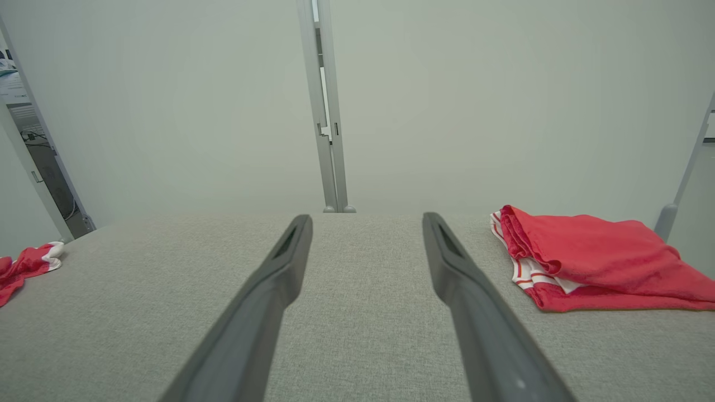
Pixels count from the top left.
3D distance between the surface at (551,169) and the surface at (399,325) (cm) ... 70.8
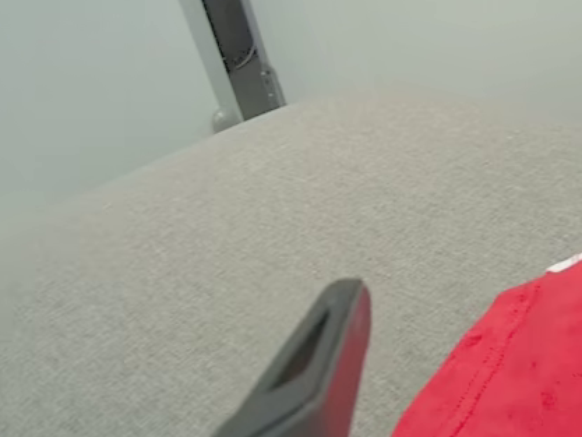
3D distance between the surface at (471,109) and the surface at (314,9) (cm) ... 67.1
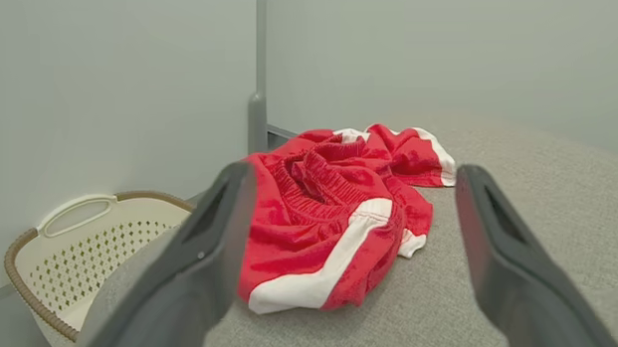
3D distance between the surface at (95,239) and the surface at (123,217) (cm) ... 5.4
